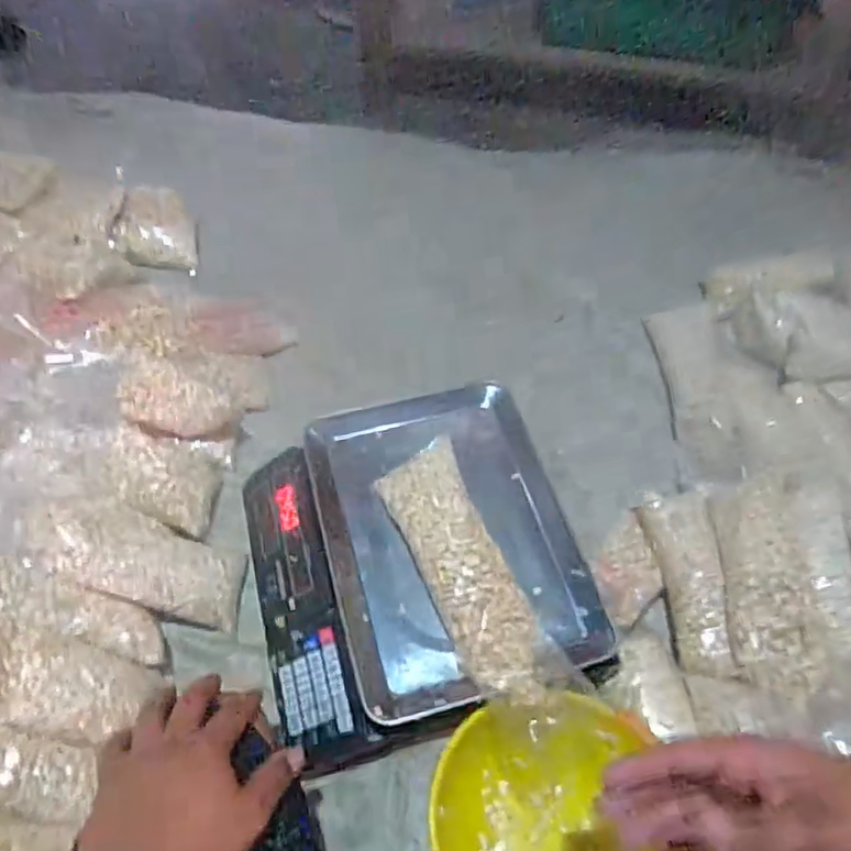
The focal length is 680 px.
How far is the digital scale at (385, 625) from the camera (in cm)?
70.0
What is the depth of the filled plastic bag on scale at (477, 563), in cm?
63.5
